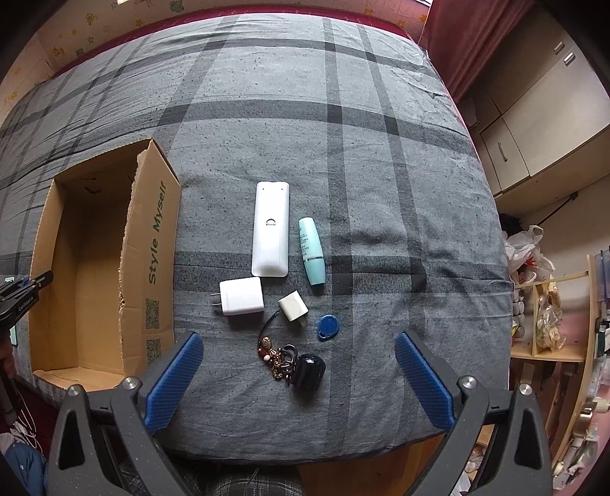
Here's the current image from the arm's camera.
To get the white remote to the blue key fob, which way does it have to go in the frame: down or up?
down

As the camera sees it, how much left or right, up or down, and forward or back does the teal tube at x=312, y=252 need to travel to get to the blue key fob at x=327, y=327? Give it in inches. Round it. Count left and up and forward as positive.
(-1, -4, 0)

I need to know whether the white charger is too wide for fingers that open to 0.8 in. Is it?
Yes.

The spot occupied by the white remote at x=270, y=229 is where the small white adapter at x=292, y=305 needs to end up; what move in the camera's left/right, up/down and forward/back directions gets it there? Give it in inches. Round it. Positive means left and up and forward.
(1, 4, 1)

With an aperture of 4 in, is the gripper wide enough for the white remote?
Yes.

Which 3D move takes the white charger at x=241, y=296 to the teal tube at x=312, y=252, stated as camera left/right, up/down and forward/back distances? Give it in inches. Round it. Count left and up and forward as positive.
(-3, 2, 1)

